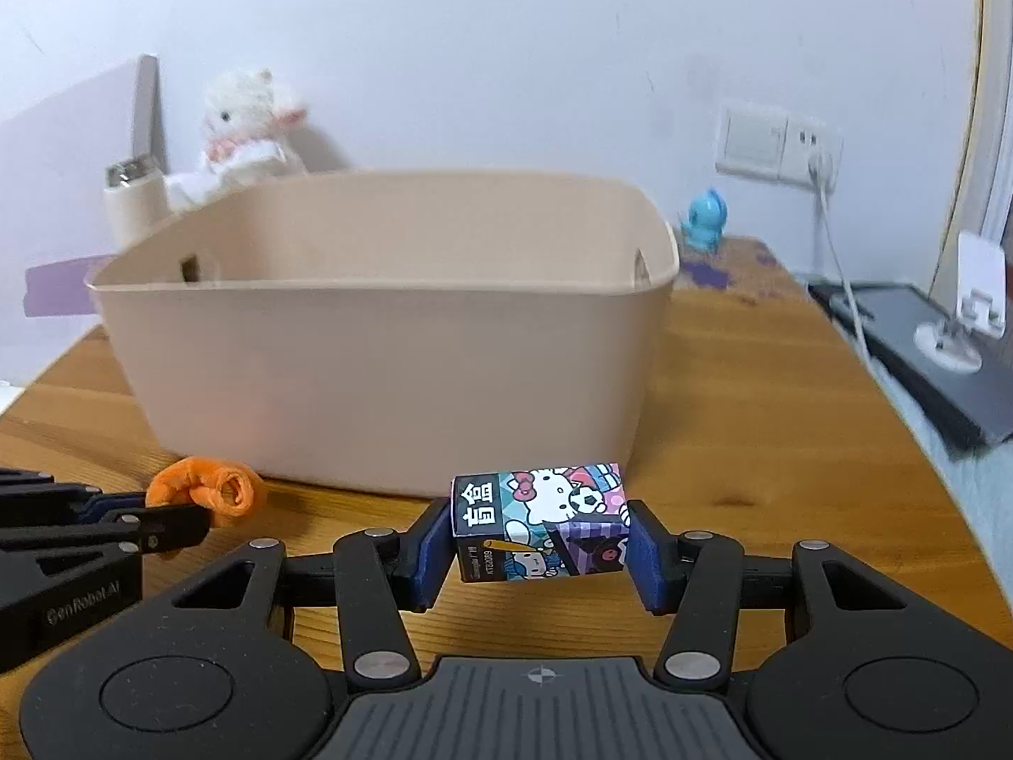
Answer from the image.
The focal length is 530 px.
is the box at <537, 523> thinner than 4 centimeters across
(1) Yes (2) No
1
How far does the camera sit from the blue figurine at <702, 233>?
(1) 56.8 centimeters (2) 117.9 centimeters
1
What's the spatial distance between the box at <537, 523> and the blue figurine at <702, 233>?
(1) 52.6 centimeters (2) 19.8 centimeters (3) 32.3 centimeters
1
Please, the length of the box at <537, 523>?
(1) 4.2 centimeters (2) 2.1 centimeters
1
